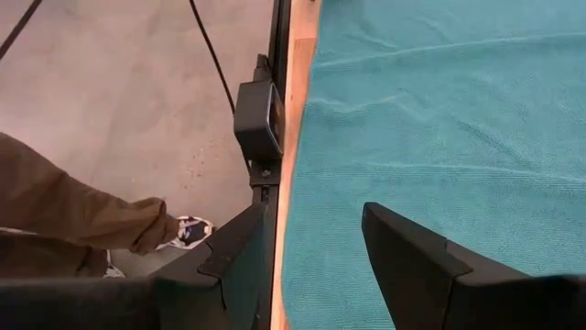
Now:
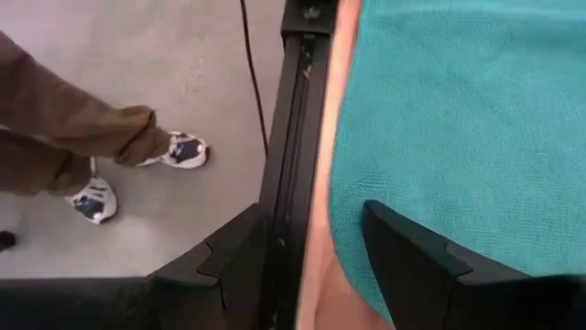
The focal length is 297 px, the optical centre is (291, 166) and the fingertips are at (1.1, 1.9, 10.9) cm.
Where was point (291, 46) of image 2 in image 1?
[256, 191]
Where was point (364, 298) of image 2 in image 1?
out of view
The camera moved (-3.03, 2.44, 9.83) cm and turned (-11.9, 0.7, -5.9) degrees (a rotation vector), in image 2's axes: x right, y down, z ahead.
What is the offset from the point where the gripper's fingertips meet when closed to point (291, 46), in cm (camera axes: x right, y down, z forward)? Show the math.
In image 1: (256, 191)
Lens distortion: small
Corrected for the turn = (256, 191) rotated by (11.9, -0.7, 5.9) degrees = (253, 125)
Shift in y = 125 - 46 = 79 px
Pixels from centre = 125 - 166 = -41 px
Depth = (focal length × move down - pixels from centre × move ahead) / shift = (297 × 2.44 - (-41) × 9.83) / 79 = (724.68 - (-403.03)) / 79 = 1127.71 / 79 = 14.3 cm
Right of the camera = (x - centre x) × depth / focal length = (291 - 291) × 14.3 / 297 = 0.0 cm
Down from the camera = (y - centre y) × depth / focal length = (46 - 166) × 14.3 / 297 = -5.8 cm
From the fingertips = (right, down, depth) - fingertips = (0.0, -5.8, 14.3) - (1.1, 1.9, 10.9) = (-1.1, -7.7, 3.4) cm
Would closing now pinch that exact spot? no
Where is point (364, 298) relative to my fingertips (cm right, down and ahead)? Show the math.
In image 1: out of view, so can't triangulate
Depth ≈ 10.1 cm
Right of the camera = (x - centre x) × depth / focal length = (364 - 291) × 10.1 / 297 = 2.5 cm
Down from the camera = (y - centre y) × depth / focal length = (298 - 166) × 10.1 / 297 = 4.5 cm
From the fingertips = (right, down, depth) - fingertips = (2.5, 4.5, 10.1) - (1.1, 1.9, 10.9) = (1.4, 2.6, -0.8) cm
Would closing now pinch that exact spot? no
